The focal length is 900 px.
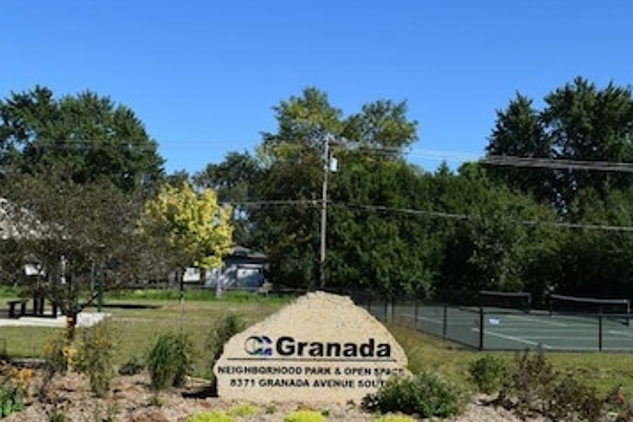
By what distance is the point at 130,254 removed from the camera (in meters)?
12.5

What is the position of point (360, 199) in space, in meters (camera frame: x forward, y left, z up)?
(58.37, -2.89, 0.75)

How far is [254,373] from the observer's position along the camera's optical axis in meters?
10.7

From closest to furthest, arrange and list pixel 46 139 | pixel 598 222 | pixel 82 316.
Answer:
pixel 82 316 → pixel 598 222 → pixel 46 139

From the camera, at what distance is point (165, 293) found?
6008 centimetres

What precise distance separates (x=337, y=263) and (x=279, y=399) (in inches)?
1784

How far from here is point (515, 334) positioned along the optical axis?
3054cm

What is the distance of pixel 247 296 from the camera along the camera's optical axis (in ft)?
190

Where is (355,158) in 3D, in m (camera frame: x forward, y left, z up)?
(71.36, -3.11, 4.16)

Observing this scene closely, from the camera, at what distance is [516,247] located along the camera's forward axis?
5723cm

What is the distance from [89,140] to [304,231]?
63.4ft

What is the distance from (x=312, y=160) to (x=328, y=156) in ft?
55.4

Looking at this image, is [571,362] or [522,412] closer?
[522,412]

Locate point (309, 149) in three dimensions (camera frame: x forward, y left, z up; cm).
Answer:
(6884, 54, 469)

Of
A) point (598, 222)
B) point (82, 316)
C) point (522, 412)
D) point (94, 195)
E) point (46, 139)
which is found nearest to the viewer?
point (522, 412)

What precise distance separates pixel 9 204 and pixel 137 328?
13.1 metres

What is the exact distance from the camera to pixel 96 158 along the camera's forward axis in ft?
229

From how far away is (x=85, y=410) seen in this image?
31.8ft

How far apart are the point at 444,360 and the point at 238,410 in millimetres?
9340

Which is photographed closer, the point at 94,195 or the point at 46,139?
the point at 94,195

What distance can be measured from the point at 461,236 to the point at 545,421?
49611 millimetres

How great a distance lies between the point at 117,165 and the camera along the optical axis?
70453 millimetres

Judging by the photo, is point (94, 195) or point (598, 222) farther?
point (598, 222)
